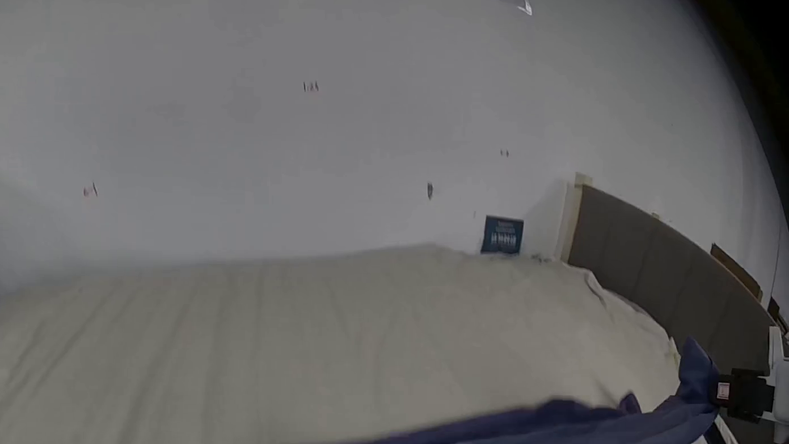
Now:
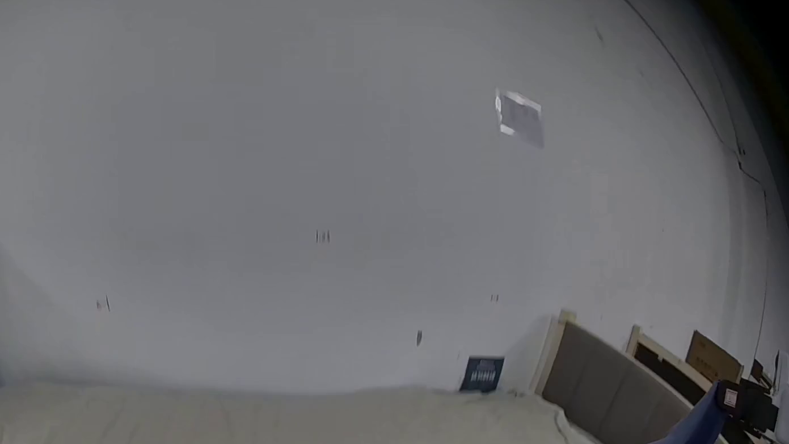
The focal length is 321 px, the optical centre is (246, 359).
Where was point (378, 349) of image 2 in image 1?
[386, 203]
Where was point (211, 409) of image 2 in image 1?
[210, 272]
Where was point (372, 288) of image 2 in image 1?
[371, 137]
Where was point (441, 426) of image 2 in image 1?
[465, 276]
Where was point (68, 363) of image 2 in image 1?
[60, 262]
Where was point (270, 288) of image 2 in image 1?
[261, 142]
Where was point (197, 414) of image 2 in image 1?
[195, 278]
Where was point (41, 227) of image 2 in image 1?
[21, 130]
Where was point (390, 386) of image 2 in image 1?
[404, 246]
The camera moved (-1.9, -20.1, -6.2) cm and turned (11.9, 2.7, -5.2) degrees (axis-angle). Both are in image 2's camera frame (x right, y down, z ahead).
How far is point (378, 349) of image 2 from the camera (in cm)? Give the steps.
Match in image 1: (386, 203)
Lens distortion: too large to triangulate
Estimated depth ≈ 93.9 cm
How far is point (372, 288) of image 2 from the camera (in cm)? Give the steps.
Match in image 1: (371, 137)
Lens distortion: too large to triangulate
Estimated depth ≈ 86.2 cm
